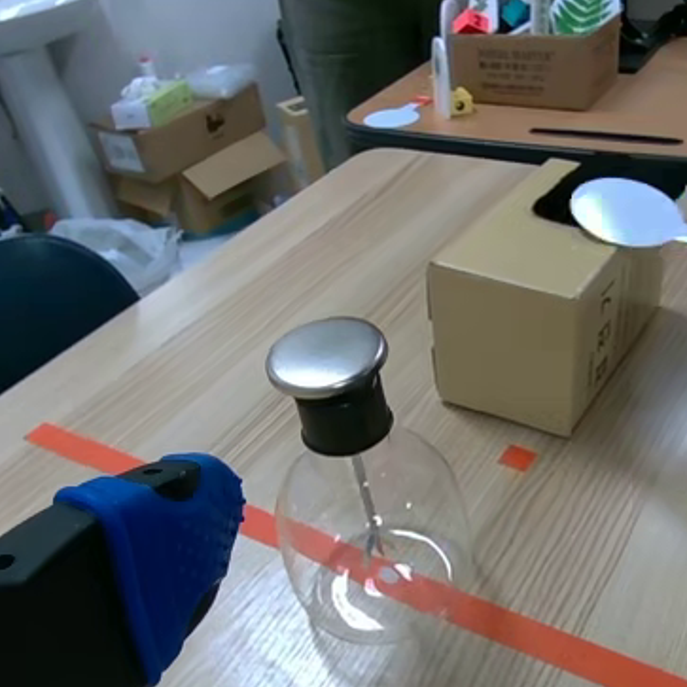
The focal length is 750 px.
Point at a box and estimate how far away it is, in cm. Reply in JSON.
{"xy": [540, 307], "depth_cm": 42.2}
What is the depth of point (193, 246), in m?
2.25
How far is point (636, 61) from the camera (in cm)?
101.6
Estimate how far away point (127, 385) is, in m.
0.56
